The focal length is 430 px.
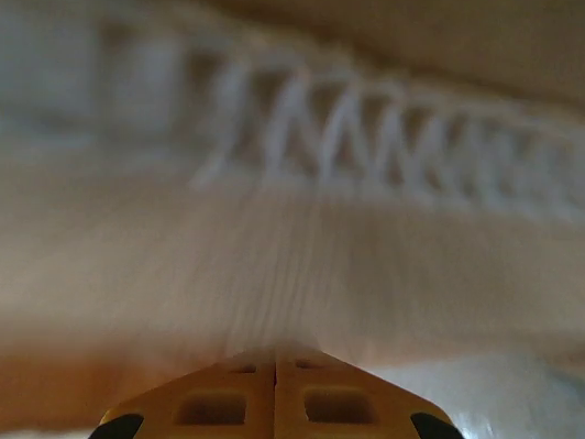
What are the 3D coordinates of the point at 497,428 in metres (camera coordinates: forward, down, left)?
(0.126, 0.060, -0.058)

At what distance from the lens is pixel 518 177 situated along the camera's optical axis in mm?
123

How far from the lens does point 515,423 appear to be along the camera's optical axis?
12.4 cm

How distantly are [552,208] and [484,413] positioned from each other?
6.2 cm

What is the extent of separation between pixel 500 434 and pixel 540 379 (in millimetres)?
20

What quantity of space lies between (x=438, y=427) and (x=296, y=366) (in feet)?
0.090

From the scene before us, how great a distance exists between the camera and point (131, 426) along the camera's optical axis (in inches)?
2.42

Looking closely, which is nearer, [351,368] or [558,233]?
[351,368]

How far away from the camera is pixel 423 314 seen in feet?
0.415

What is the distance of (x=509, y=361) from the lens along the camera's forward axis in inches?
5.01

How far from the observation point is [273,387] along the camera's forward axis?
2.92 inches

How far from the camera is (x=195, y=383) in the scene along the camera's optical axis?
0.074 meters

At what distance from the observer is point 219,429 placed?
6.1 cm

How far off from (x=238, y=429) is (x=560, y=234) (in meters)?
0.105

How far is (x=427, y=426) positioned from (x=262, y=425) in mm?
24

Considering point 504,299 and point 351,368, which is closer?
point 351,368

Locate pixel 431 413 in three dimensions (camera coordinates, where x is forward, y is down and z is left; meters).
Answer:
(0.067, 0.029, -0.021)

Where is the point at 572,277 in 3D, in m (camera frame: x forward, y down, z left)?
(0.121, 0.016, -0.076)

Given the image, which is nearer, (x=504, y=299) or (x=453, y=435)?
(x=453, y=435)

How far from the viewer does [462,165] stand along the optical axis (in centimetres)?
12.2
